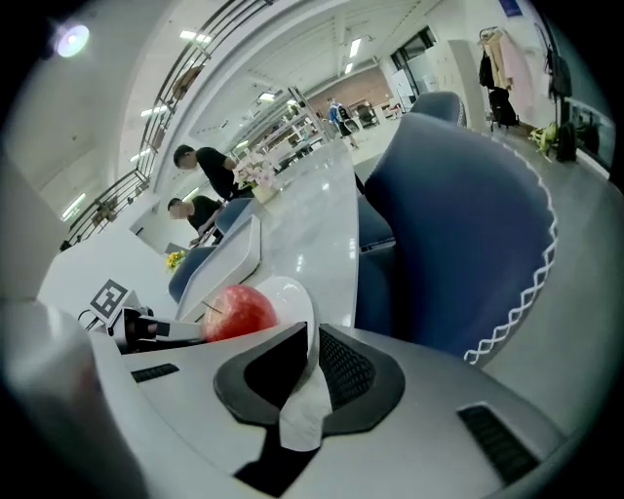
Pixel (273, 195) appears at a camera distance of 599 millimetres.
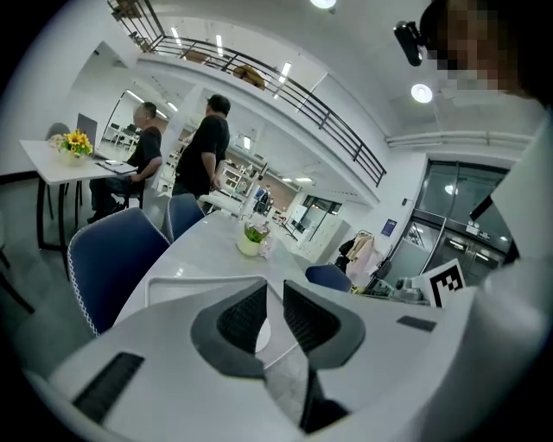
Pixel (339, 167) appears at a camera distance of 2902 millimetres.
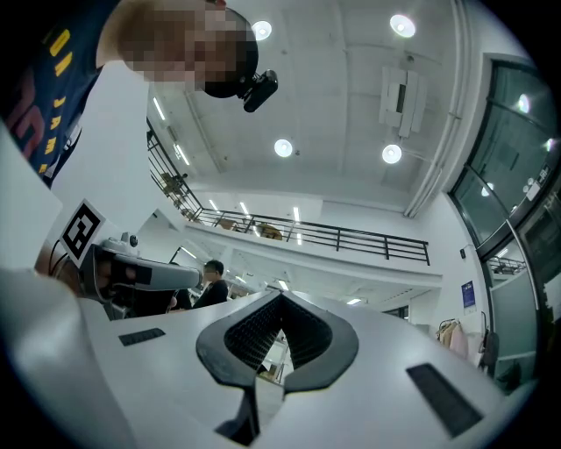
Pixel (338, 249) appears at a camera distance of 3076 millimetres.
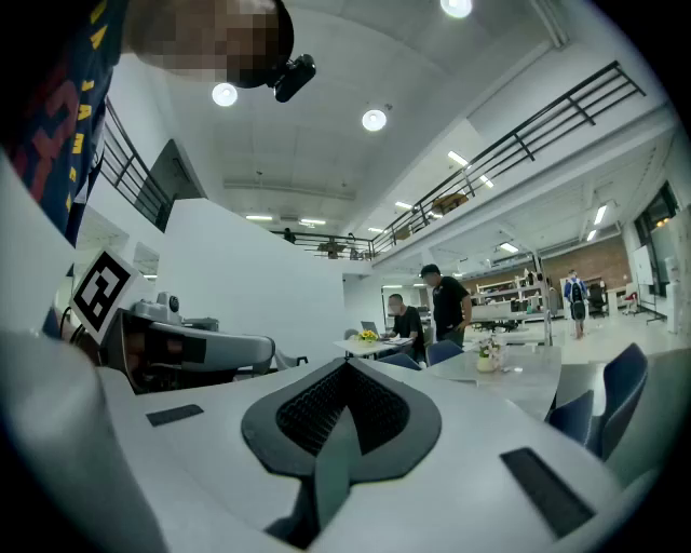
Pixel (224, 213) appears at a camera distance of 2178 millimetres.
